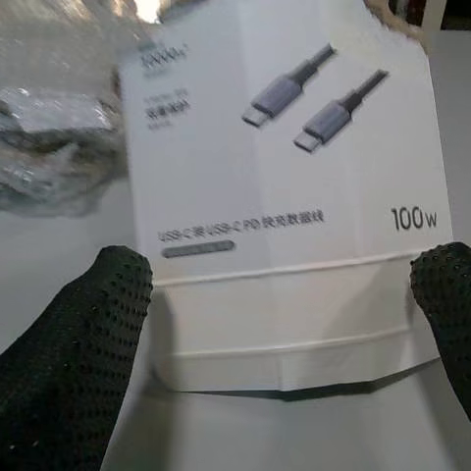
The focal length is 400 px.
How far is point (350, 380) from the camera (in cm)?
10.5
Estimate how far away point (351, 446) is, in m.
0.097
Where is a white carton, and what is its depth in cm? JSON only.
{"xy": [280, 244], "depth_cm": 10.4}
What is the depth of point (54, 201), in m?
0.185
